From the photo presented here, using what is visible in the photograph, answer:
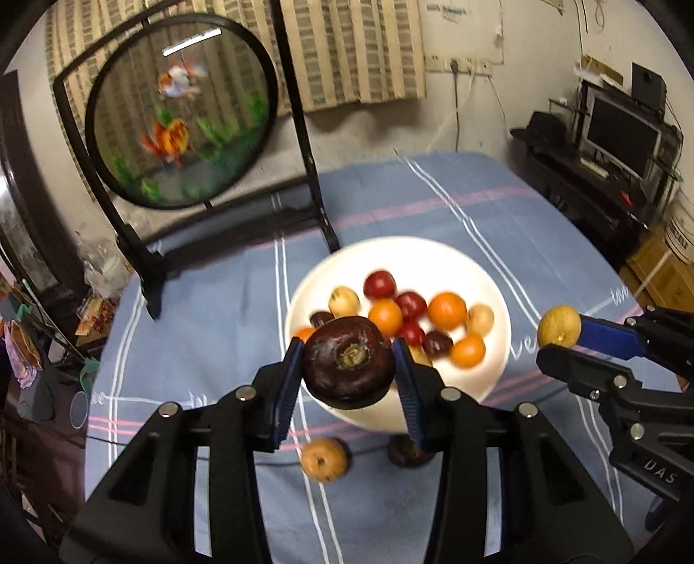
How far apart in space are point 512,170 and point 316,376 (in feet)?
5.07

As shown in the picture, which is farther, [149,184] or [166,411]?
[149,184]

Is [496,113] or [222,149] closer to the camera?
[222,149]

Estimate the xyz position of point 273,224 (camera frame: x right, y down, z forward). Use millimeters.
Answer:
(-122, -86, 429)

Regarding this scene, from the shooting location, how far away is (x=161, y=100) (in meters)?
0.23

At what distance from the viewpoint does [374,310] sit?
27.4cm

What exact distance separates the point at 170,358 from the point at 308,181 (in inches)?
13.39

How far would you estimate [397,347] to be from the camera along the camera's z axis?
11.1cm

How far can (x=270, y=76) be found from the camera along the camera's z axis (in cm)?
26.9

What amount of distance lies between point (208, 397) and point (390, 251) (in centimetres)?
30.9

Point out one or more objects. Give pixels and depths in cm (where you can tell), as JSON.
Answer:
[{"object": "tan fruit", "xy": [324, 458], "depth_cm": 20.0}, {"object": "white plate", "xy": [486, 277], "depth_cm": 30.4}, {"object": "monitor", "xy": [620, 134]}, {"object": "dark purple fruit", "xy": [347, 361], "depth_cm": 10.6}]

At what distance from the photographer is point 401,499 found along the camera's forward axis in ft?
0.59

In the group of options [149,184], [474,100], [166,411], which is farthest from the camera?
[474,100]

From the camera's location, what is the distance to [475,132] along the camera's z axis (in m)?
1.00

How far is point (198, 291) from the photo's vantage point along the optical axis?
398 mm

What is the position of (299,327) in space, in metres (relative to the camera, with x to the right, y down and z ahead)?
(-0.055, 0.060, 0.303)

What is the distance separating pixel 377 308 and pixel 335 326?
161mm

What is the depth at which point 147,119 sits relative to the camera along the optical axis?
9.47 inches
